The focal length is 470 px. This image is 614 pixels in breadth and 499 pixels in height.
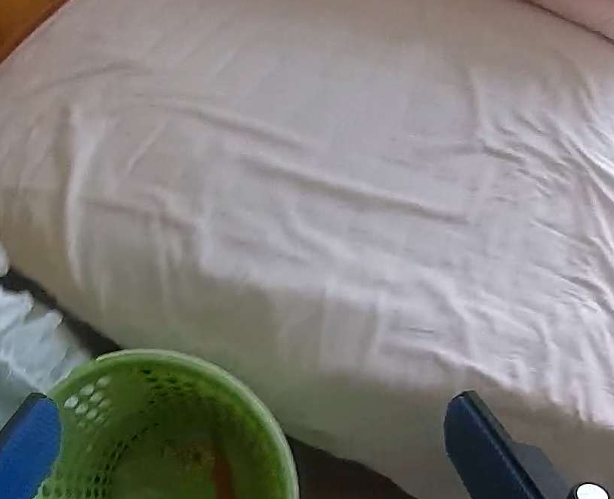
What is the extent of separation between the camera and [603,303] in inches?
19.17

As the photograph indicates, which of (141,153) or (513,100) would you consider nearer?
(141,153)

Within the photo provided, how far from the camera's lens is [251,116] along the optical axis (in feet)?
1.949

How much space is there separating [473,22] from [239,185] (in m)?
0.579

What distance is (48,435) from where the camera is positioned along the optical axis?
9.4 cm

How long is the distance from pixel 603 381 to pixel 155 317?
0.503 meters

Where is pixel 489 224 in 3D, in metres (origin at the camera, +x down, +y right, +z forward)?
(-0.031, 0.221, 0.534)

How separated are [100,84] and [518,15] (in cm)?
80.2

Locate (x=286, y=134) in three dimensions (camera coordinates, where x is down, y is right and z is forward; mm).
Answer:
(-145, -24, 581)

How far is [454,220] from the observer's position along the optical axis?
533 millimetres

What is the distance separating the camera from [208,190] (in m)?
0.528

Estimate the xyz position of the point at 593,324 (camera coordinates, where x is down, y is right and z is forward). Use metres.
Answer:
(0.083, 0.340, 0.470)

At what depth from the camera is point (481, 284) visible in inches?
19.31

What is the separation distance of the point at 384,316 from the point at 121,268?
28.6 cm

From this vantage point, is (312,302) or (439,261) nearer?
(312,302)

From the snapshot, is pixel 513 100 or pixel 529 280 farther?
pixel 513 100

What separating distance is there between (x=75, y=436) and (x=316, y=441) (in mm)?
263

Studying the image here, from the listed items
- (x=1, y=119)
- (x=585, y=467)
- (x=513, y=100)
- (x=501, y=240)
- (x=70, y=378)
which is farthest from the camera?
(x=513, y=100)

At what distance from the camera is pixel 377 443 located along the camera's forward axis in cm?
46.1

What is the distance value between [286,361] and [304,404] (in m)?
0.049

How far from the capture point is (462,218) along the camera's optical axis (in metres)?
0.535

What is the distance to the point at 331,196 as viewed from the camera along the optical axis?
53.6 cm

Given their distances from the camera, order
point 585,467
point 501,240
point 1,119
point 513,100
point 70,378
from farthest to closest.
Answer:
point 513,100 → point 1,119 → point 501,240 → point 585,467 → point 70,378
